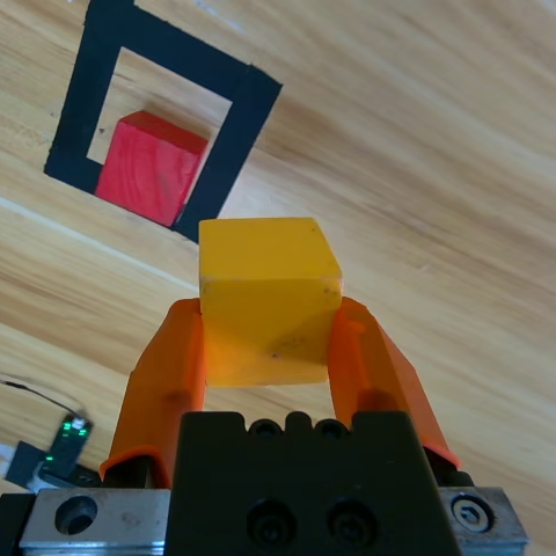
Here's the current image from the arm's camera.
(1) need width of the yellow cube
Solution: About 4.0 cm.
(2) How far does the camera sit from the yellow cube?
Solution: Somewhere near 12.8 cm.
